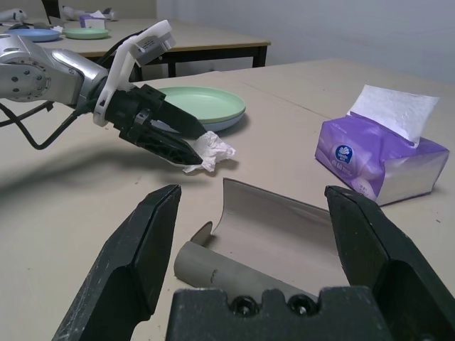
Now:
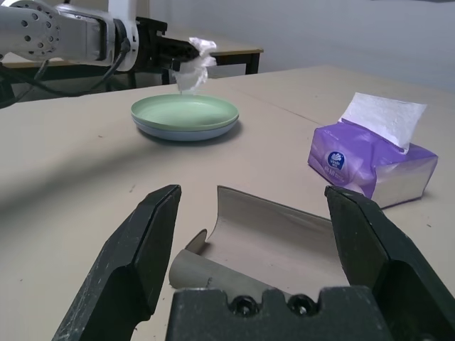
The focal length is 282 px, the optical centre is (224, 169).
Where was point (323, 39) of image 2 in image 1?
[332, 31]
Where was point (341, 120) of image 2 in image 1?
[350, 113]
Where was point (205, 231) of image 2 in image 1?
[210, 223]
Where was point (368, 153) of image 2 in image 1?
[377, 146]
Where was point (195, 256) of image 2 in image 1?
[200, 248]
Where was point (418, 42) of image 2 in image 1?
[430, 34]
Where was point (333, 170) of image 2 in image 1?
[340, 164]
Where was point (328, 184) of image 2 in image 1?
[333, 179]
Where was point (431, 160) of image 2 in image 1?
[441, 155]
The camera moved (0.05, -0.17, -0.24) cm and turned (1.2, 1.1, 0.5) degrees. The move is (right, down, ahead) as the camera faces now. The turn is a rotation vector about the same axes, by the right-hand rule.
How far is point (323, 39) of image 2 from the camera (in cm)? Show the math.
Same point in image 1: (332, 31)
Lens distortion: small
Without the rotation = (332, 31) rotated by (-1.2, -1.1, -0.5) degrees = (324, 38)
Disparity in x = 324 - 323 = 1 px, too small to triangulate
Depth ≈ 150.6 cm
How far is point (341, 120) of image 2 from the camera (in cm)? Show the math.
Same point in image 1: (350, 113)
Lens distortion: small
Without the rotation = (350, 113) rotated by (-1.2, -1.1, -0.5) degrees = (343, 118)
Disparity in x = 343 - 341 = 2 px, too small to triangulate
Depth ≈ 38.9 cm
